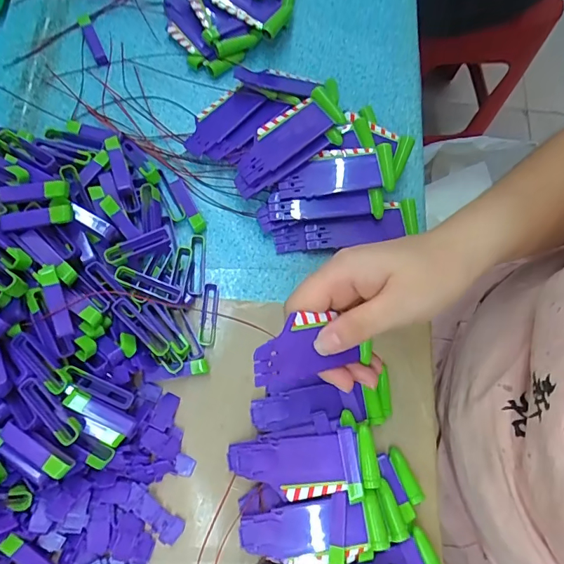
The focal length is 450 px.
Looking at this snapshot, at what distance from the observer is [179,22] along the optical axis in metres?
0.388

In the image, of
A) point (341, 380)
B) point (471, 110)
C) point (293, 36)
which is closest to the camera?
point (341, 380)

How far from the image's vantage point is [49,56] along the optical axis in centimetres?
37.5

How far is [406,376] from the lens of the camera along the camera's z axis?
34.0 cm

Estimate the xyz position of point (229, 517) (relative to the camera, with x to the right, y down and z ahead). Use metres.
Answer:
(-0.035, 0.160, 0.303)

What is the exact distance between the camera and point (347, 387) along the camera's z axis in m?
0.279

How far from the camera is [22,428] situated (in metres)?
0.262

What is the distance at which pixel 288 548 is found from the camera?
0.283m

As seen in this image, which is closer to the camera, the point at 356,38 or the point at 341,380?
the point at 341,380

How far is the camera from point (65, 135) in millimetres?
352

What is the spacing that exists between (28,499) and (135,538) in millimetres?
71

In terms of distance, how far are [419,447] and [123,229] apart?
27.0cm

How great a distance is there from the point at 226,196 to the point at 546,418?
267 millimetres

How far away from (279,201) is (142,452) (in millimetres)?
205

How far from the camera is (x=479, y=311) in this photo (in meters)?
0.380

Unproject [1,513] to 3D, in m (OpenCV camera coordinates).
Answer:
(-0.165, 0.135, 0.261)

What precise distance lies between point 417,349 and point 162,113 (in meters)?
0.283

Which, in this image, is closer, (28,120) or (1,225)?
(1,225)

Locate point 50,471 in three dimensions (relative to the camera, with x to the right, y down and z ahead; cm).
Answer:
(-13.3, 10.9, 25.6)

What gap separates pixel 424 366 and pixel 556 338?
0.319 feet

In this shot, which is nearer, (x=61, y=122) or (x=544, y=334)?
(x=544, y=334)

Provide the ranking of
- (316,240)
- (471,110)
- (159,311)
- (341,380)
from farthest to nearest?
(471,110) → (316,240) → (159,311) → (341,380)

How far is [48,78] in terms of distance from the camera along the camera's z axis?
369mm
